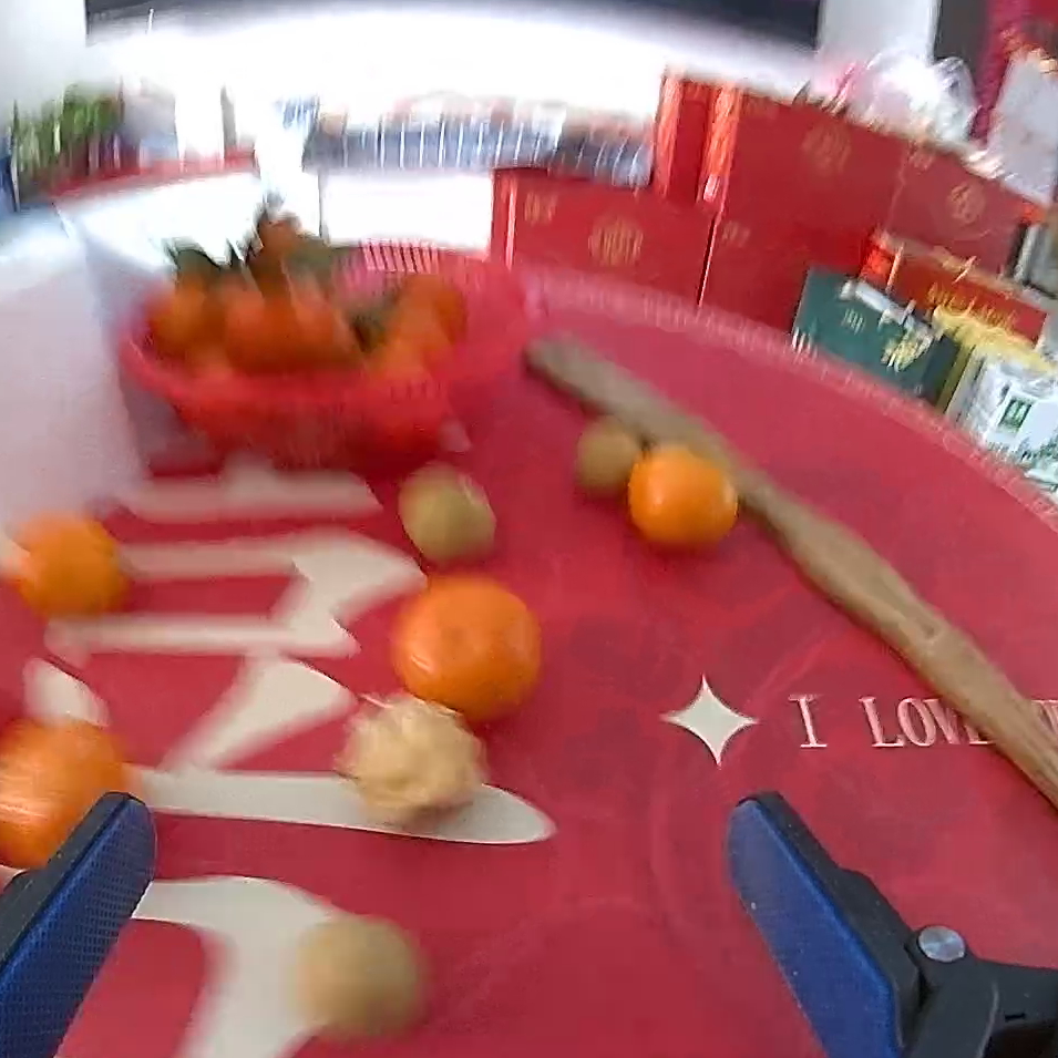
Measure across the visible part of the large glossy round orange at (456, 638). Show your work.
Real size ≈ 3.7 cm
Edge pixels: (401, 614), (538, 675)
Size in the image = √((538 - 401)² + (675 - 614)²) = 150 px
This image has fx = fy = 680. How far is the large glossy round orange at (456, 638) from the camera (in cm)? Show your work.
Depth = focal length × real size / size in the image = 680 × 3.7 / 150 = 16.8 cm
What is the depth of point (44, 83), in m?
1.23
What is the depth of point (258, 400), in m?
0.19
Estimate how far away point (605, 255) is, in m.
1.18
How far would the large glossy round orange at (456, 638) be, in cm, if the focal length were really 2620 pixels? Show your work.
Depth = focal length × real size / size in the image = 2620 × 3.7 / 150 = 64.6 cm
